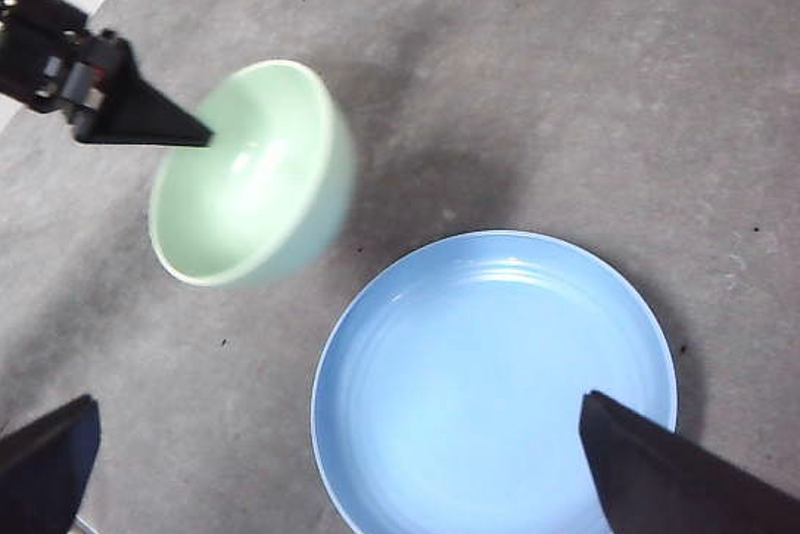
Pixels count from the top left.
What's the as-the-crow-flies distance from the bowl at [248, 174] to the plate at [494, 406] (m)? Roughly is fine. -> about 0.21 m
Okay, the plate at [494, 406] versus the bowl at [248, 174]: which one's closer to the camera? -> the plate
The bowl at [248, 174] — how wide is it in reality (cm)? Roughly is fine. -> about 13 cm
